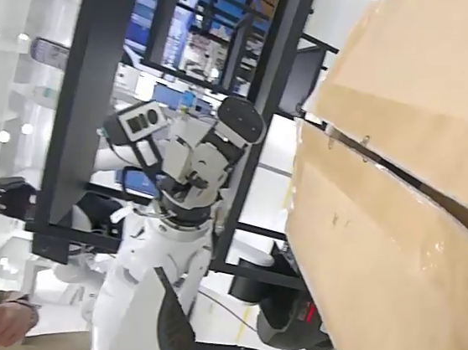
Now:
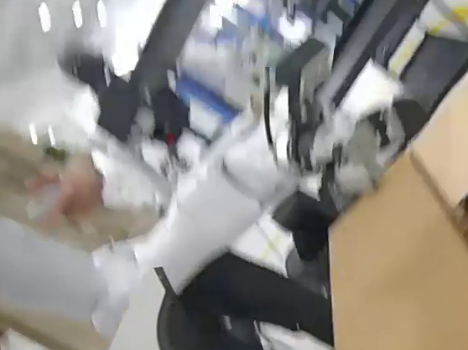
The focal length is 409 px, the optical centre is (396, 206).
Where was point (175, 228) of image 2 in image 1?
[108, 349]
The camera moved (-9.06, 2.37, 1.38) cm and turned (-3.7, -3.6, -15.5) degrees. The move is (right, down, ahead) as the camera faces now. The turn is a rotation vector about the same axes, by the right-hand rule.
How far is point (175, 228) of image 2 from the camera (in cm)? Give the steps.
In image 1: (108, 349)
Lens distortion: too large to triangulate
Estimated depth: about 58.2 cm
